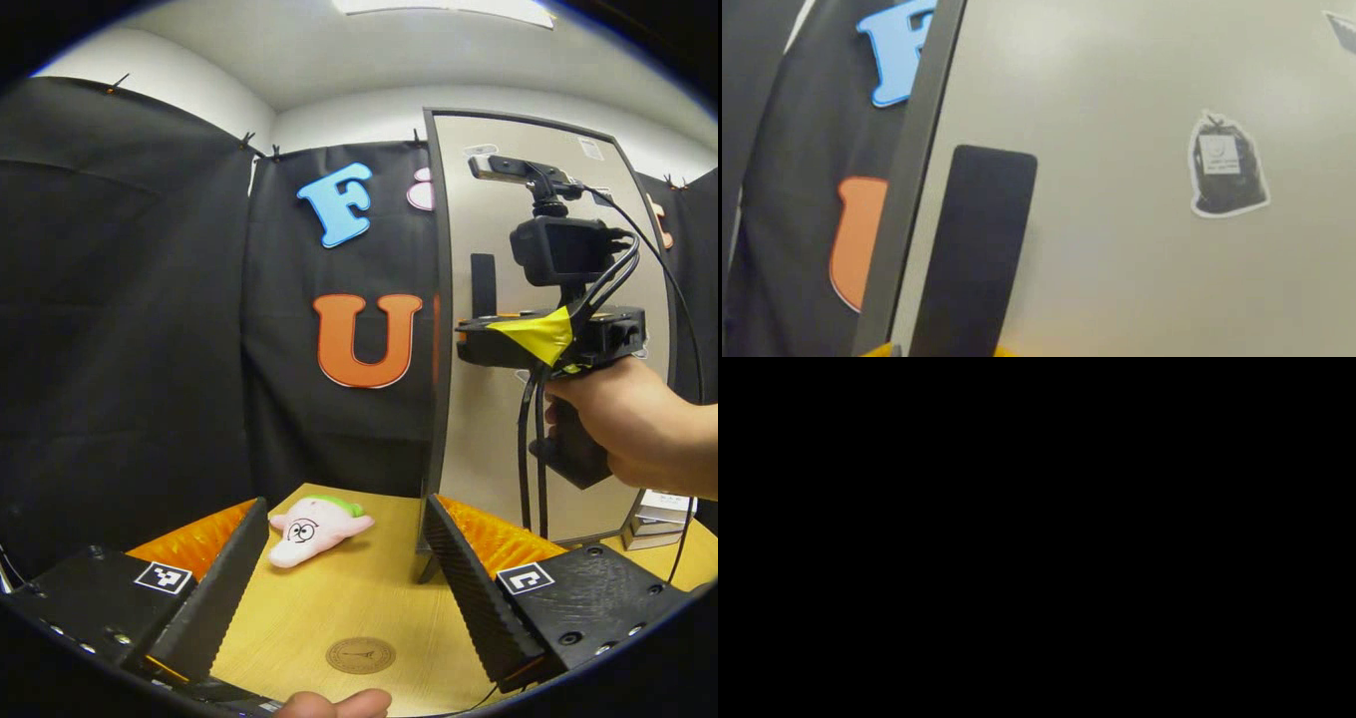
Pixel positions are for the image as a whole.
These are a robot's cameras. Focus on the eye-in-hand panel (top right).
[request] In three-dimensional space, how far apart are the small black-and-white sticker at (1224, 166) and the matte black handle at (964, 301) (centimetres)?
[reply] 11.9 centimeters
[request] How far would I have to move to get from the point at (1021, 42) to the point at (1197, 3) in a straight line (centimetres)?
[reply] 10.3 centimeters
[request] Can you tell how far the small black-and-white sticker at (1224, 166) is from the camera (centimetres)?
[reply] 14.4 centimeters
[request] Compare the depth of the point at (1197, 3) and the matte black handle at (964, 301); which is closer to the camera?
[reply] the matte black handle at (964, 301)
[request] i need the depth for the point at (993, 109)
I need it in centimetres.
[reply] 15.1 centimeters
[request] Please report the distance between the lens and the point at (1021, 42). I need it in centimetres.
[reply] 16.0 centimeters
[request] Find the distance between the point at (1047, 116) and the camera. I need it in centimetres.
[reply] 15.0 centimeters
